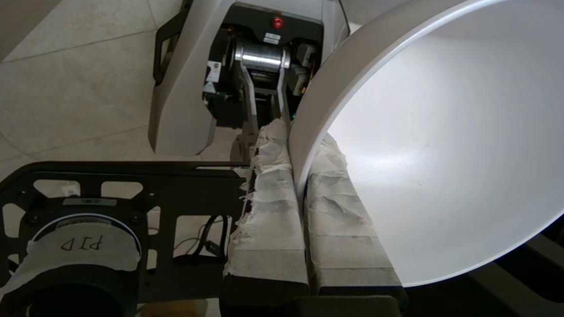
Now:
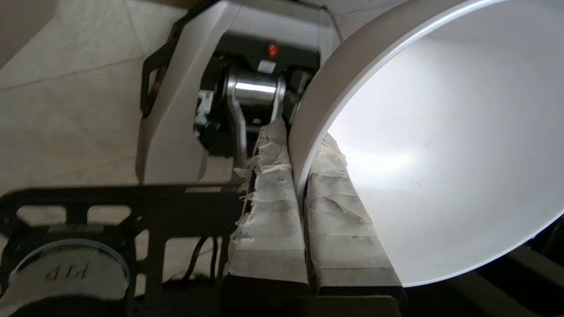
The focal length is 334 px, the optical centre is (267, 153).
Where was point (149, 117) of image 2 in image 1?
[161, 85]
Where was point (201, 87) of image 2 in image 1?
[210, 57]
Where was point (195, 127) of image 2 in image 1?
[204, 95]
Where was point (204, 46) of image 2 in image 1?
[213, 17]
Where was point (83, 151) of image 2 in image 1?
[100, 119]
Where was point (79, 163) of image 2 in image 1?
[96, 130]
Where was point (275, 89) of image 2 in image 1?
[281, 61]
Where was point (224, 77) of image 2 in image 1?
[231, 49]
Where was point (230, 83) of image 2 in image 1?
[238, 54]
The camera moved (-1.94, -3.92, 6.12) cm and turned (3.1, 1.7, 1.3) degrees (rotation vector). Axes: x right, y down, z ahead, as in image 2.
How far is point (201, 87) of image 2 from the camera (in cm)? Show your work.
Match in image 1: (210, 57)
Lens distortion: small
Without the rotation = (210, 57) rotated by (-3.1, -1.7, -1.3) degrees = (199, 77)
Disparity in y = 77 - 87 = -10 px
Pixels from centre = 77 - 153 = -76 px
Depth = (focal length * move down - pixels from centre * move ahead) / disparity = (334 * (-3.92) - (-76) * 6.12) / (-10) = (-1309.28 - (-465.12)) / (-10) = -844.16 / (-10) = 84.4 cm
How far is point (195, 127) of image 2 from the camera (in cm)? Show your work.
Match in image 1: (204, 95)
Lens distortion: small
Without the rotation = (204, 95) rotated by (-3.1, -1.7, -1.3) degrees = (193, 115)
Disparity in y = 115 - 127 = -12 px
Pixels from centre = 115 - 153 = -38 px
Depth = (focal length * move down - pixels from centre * move ahead) / disparity = (334 * (-3.92) - (-38) * 6.12) / (-12) = (-1309.28 - (-232.56)) / (-12) = -1076.72 / (-12) = 89.7 cm
